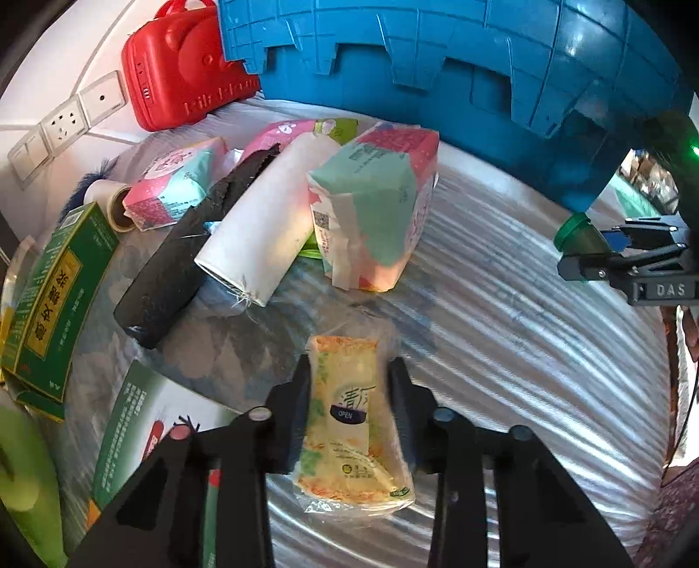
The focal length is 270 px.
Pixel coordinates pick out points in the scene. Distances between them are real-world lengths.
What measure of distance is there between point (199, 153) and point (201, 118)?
0.949 ft

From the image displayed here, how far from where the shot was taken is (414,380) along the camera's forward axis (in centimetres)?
12.8

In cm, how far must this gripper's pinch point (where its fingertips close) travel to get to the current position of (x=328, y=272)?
5.4

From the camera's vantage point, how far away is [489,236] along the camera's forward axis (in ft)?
0.61

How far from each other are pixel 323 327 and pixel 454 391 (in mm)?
76

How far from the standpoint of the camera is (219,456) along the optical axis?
6.1 centimetres

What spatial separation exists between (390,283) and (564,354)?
0.427 ft

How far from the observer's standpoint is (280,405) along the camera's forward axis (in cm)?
8.5

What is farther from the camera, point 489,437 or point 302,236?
point 302,236

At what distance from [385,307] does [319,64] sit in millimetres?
294

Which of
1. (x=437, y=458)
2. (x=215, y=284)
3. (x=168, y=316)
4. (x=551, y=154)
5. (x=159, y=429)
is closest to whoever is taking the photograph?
(x=437, y=458)

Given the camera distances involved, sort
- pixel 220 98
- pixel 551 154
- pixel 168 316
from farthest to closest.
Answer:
pixel 220 98, pixel 551 154, pixel 168 316

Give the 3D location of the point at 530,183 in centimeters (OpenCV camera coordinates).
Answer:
(20.4, -12.5, 23.2)

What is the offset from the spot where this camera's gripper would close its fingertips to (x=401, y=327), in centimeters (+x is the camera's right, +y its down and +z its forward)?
(2.9, -1.7, 1.3)

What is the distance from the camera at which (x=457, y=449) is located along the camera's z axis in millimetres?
62

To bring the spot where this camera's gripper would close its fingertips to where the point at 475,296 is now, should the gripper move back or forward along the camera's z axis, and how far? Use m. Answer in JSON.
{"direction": "forward", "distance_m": 0.026}

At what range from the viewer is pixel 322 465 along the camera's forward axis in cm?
8.1

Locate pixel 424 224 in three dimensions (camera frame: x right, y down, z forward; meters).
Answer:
(0.056, -0.051, 0.187)

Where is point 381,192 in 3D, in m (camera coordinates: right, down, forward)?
(0.013, -0.041, 0.103)

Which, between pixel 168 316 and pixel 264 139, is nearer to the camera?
pixel 168 316

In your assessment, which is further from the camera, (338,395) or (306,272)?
(306,272)

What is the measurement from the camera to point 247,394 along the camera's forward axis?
12.0cm

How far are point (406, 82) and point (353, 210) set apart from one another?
0.21 meters

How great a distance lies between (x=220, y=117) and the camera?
341 mm

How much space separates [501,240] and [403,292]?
0.335 ft

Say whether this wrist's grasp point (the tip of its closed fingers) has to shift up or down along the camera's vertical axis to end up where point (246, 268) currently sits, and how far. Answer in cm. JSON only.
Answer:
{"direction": "up", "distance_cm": 4.7}

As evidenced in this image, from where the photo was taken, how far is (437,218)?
19.4cm
